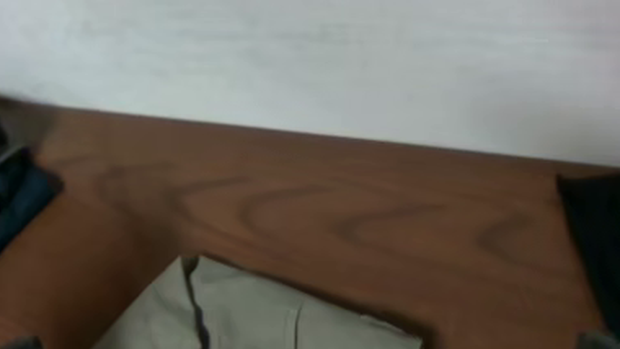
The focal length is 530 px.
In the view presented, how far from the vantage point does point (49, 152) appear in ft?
2.28

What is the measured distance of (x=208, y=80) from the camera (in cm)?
57.8

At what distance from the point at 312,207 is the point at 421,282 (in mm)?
136

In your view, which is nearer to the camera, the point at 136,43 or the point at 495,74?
the point at 495,74

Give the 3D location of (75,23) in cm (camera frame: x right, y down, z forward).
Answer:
(-25.4, -16.3, 57.0)

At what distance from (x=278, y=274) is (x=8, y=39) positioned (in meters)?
0.45

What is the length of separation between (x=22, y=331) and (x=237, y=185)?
0.27m

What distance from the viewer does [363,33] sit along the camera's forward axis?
1.457 feet

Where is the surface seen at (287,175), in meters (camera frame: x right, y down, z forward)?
(-0.024, 0.001, 0.571)

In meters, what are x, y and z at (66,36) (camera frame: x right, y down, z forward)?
(-0.276, -0.156, 0.596)

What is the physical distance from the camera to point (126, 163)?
2.119ft

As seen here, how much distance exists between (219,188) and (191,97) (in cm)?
11.7

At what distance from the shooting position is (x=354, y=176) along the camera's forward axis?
0.55 meters

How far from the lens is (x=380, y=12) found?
1.377ft

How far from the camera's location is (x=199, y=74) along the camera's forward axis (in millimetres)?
573

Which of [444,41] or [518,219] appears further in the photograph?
[518,219]

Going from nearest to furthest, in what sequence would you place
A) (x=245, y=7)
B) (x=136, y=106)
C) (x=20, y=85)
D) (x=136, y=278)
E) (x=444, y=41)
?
(x=444, y=41) < (x=245, y=7) < (x=136, y=278) < (x=136, y=106) < (x=20, y=85)

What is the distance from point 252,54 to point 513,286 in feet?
1.04

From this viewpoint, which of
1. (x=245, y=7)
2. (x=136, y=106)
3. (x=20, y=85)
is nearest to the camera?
(x=245, y=7)

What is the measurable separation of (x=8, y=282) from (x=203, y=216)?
23.7 centimetres

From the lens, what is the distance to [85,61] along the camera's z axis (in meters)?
0.63

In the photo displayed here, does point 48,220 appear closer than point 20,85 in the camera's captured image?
Yes

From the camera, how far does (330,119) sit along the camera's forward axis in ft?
1.85
